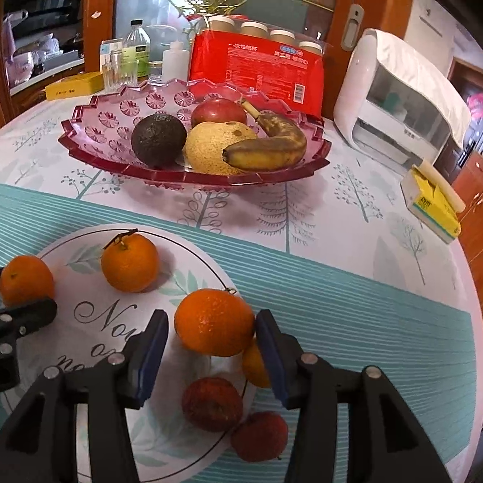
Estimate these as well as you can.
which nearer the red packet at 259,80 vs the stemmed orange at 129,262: stemmed orange
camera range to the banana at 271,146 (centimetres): 15
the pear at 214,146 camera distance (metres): 0.17
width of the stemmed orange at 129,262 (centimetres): 4
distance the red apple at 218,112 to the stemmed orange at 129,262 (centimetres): 19
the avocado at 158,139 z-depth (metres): 0.19
